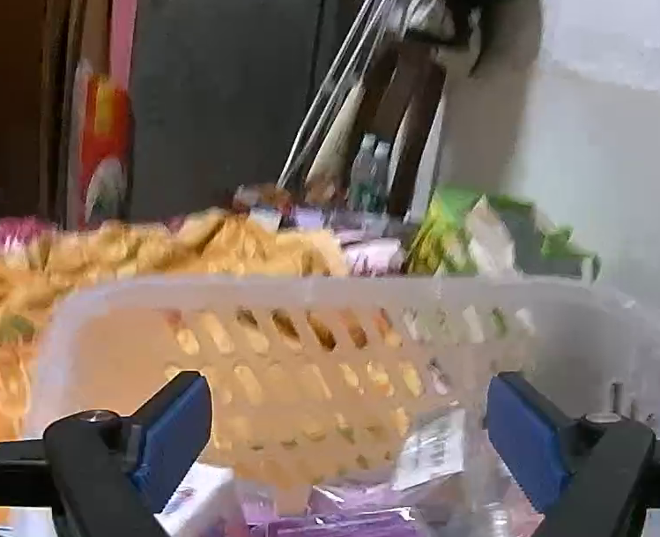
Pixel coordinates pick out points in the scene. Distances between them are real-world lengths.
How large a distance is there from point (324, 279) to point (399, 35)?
1.379 meters

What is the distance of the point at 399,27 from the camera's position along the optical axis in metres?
1.516

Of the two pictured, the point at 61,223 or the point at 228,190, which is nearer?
the point at 61,223

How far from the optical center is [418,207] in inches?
66.76

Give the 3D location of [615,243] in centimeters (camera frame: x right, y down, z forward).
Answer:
(48.3, -3.8, 104.0)

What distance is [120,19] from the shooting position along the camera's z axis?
7.830ft

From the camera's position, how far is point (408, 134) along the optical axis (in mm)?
1636

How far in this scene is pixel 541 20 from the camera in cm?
121.0

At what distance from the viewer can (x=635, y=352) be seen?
1.024 ft

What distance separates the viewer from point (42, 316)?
925 mm

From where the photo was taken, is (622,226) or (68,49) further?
(68,49)

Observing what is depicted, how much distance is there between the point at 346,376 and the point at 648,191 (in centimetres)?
83.6

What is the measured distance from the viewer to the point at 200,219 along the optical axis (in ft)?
4.262

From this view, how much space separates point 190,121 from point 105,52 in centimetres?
45.4

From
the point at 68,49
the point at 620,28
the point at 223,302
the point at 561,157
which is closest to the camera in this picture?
the point at 223,302

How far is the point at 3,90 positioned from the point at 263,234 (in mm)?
1398

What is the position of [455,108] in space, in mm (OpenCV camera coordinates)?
(303, -386, 1542)

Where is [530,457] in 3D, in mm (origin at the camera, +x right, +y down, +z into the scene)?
(37, 35, 114)

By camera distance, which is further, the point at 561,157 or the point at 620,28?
the point at 561,157

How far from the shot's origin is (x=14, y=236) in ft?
3.852

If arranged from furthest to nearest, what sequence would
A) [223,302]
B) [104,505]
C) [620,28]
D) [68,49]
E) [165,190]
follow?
[165,190] → [68,49] → [620,28] → [223,302] → [104,505]

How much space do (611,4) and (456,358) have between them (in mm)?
955

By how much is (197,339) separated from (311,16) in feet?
8.271
